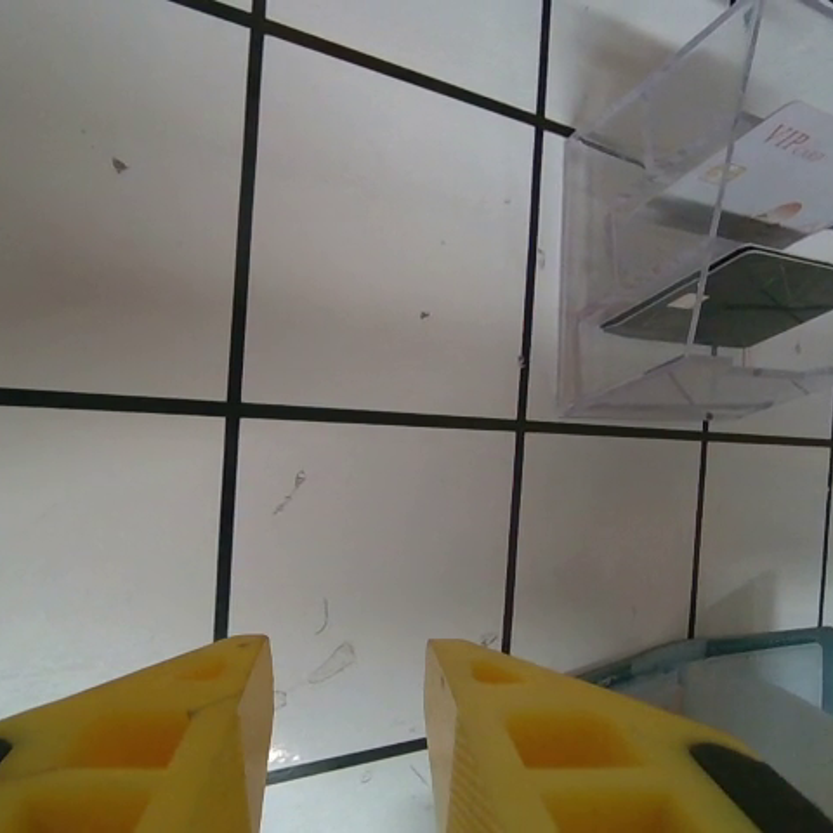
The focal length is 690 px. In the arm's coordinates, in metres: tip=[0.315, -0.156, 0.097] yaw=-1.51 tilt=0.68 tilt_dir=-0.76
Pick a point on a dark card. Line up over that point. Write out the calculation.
Dark card: at (759, 299)
Going straight down, the gripper lands at: (163, 553)
Offset right in the image: about 0.189 m
Offset up in the image: about 0.073 m
Image right, in the arm's axes = (cos(yaw), sin(yaw)) = (cos(-1.51), sin(-1.51)) = (0.061, -0.998)
Image up, in the arm's axes = (-sin(yaw), cos(yaw)) = (0.998, 0.061)
Move = offset right * image right + offset up * image up = 0.189 * (0.061, -0.998) + 0.073 * (0.998, 0.061) = (0.084, -0.184) m
Target = tip + move = (0.315, -0.156) + (0.084, -0.184) = (0.399, -0.340) m
Length of the move = sqrt(0.084^2 + (-0.184)^2) = 0.202 m
Lined up before the move (within 0.02 m)? 0.202 >= 0.02, so no
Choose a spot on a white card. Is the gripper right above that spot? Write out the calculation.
White card: at (802, 165)
Going straight down, the gripper lands at: (163, 553)
Offset right in the image: about 0.179 m
Offset up in the image: about 0.110 m
Image right, in the arm's axes = (cos(yaw), sin(yaw)) = (cos(-1.51), sin(-1.51)) = (0.061, -0.998)
Image up, in the arm's axes = (-sin(yaw), cos(yaw)) = (0.998, 0.061)
Move = offset right * image right + offset up * image up = 0.179 * (0.061, -0.998) + 0.110 * (0.998, 0.061) = (0.121, -0.172) m
Target = tip + move = (0.315, -0.156) + (0.121, -0.172) = (0.436, -0.328) m
Length of the move = sqrt(0.121^2 + (-0.172)^2) = 0.210 m
Lined up (within 0.02 m)? 0.210 >= 0.02, so no
